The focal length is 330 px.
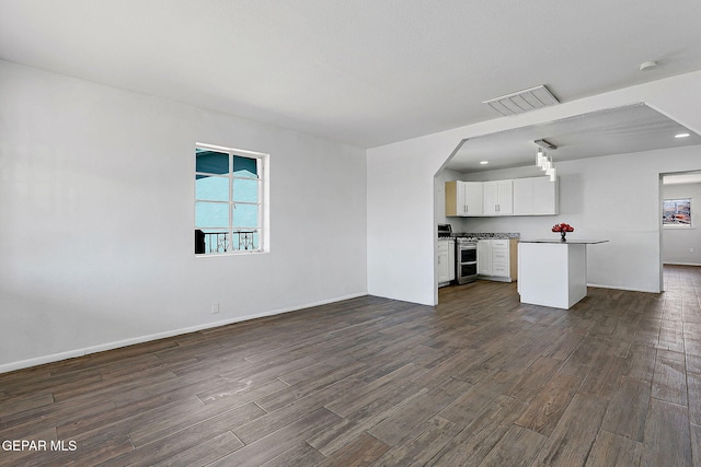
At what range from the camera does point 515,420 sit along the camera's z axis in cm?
201

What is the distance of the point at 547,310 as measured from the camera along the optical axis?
4.71 metres

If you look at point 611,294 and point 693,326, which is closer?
point 693,326

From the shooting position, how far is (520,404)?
2.19 metres

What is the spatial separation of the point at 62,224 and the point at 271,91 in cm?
231

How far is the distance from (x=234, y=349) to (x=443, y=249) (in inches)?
184

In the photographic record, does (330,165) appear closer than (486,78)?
No

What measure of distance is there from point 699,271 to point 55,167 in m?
12.9

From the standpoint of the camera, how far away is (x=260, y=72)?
9.92ft

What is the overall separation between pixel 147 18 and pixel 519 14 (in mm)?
2488

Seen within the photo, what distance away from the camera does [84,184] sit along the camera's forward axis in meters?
3.14

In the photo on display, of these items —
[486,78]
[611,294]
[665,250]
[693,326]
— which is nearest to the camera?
[486,78]

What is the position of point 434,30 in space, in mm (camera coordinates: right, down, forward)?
(601, -1462, 2391)

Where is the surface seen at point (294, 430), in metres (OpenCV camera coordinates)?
(-0.33, 1.14, 1.93)

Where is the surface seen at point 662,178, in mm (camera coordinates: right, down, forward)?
(5733, -1008, 6129)

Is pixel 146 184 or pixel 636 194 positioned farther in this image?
pixel 636 194

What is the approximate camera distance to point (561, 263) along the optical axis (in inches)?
187

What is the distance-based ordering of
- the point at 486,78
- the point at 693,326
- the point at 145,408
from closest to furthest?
1. the point at 145,408
2. the point at 486,78
3. the point at 693,326

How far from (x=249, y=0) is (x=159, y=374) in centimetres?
282

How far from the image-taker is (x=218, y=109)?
13.0ft

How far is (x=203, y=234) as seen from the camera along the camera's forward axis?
405cm

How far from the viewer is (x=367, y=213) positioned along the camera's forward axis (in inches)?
233

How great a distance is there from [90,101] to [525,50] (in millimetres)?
3919
